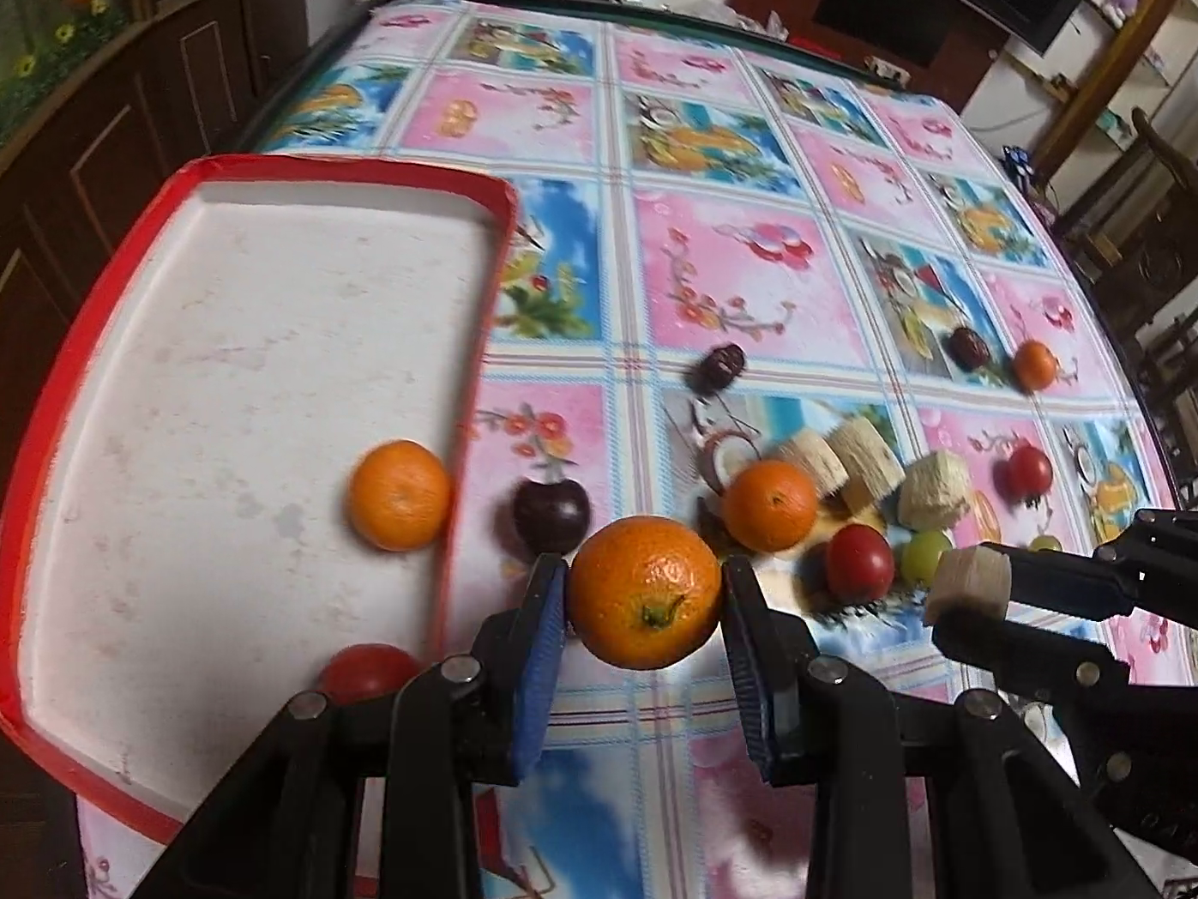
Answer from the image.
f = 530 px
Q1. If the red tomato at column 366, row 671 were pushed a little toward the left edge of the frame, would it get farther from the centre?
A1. Yes.

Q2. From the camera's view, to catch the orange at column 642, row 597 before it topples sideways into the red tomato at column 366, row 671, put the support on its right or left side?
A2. Left.

